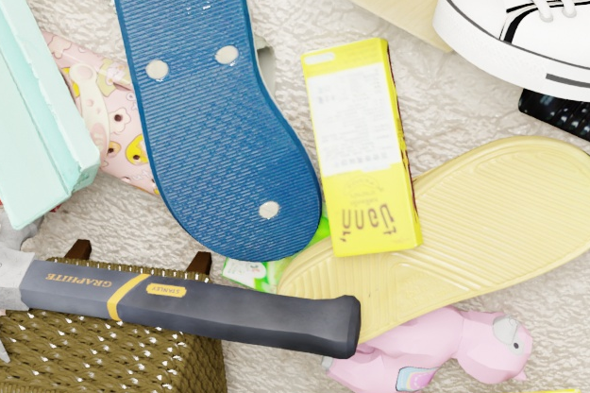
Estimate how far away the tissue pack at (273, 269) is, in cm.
73.2
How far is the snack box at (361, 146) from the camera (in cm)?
61.8
